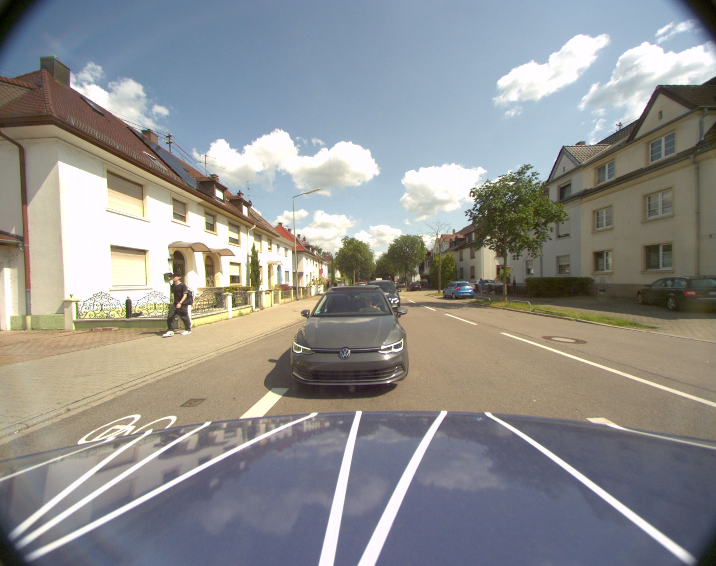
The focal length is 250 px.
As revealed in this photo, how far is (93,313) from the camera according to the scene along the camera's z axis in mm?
8751

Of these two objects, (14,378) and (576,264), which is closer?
(14,378)

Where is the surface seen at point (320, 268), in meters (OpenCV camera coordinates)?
(-8.15, -3.73, 53.18)

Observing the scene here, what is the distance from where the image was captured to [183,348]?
6400 mm

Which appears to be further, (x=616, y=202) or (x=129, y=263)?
(x=616, y=202)

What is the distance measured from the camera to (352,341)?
3574mm

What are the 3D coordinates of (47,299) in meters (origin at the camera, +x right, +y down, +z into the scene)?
(-9.82, 0.44, 7.93)

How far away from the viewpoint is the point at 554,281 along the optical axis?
717 inches

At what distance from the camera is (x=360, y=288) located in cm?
4455

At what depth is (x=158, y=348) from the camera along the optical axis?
6311mm

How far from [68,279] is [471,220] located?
18.4 meters

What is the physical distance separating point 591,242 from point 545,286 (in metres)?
4.52

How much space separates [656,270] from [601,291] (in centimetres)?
376

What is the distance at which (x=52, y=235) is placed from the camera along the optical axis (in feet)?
25.8

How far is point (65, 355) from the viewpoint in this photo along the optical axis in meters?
5.75

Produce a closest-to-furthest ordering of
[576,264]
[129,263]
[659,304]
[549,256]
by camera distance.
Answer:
[129,263]
[659,304]
[576,264]
[549,256]

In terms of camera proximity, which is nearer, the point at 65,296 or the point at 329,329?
the point at 329,329

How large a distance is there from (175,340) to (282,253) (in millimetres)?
22833

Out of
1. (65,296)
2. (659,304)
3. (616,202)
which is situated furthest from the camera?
(616,202)

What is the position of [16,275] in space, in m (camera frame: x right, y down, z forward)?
(-10.82, -0.31, 7.92)

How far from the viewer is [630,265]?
15619 millimetres

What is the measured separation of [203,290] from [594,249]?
26.1 m

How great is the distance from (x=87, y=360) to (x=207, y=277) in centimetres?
1110
